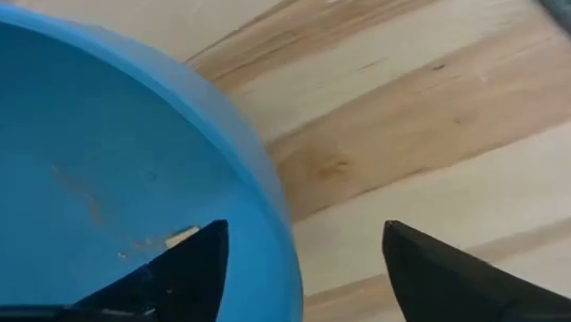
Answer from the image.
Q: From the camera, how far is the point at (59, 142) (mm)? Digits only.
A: 146
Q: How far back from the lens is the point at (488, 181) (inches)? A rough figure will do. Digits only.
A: 6
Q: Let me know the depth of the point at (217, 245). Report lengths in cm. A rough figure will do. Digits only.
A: 9
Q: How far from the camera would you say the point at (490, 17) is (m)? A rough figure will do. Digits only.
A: 0.12
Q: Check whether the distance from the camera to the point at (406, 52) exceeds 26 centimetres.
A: No.
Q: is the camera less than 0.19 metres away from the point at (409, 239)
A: Yes.
